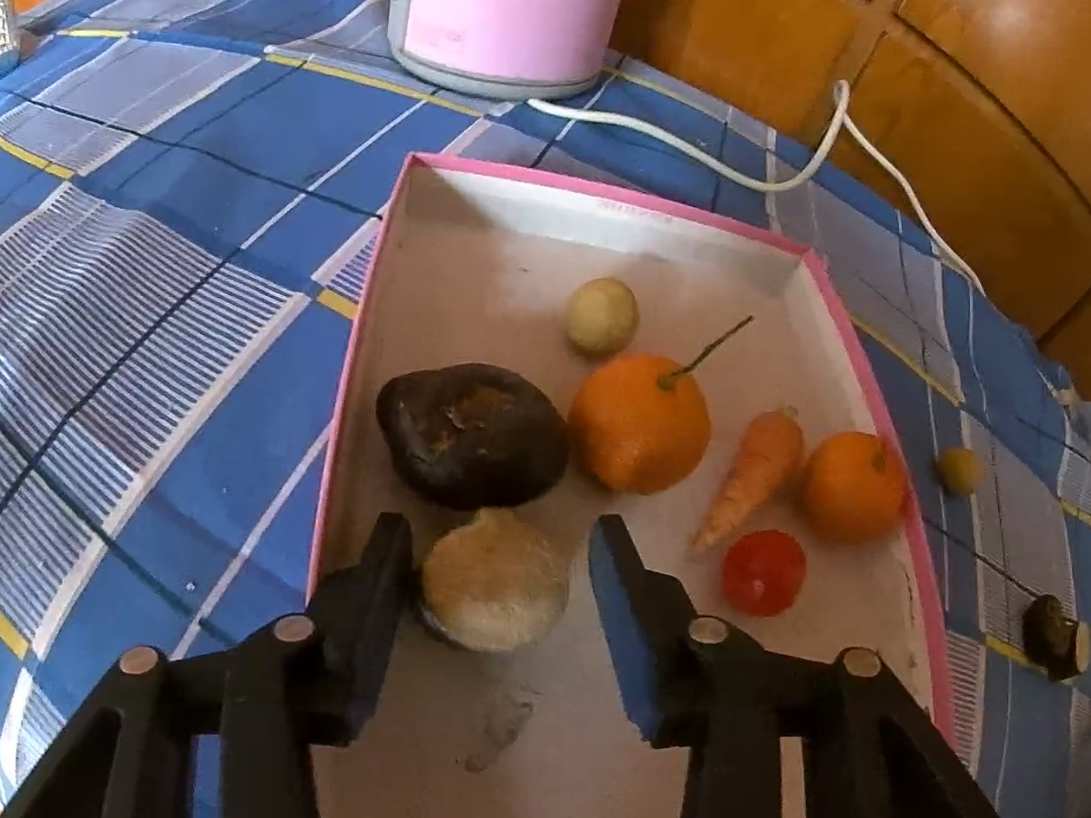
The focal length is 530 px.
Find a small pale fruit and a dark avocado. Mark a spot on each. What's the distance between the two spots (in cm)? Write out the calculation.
Small pale fruit: pixel (602, 313), depth ≈ 17.2 cm
Dark avocado: pixel (472, 434), depth ≈ 12.7 cm
Difference in the image plane ≈ 5.4 cm
Depth difference = 17.2 − 12.7 = 4.5 cm
Distance = √(difference in the image plane² + depth difference²) = √(5.4² + 4.5²) = 7.0 cm
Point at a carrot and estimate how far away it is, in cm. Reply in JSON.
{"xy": [753, 475], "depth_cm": 15.6}
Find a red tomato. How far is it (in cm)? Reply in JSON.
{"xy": [763, 570], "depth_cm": 13.1}
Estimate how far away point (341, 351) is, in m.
0.17
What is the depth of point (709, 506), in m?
0.16
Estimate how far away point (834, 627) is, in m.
0.14
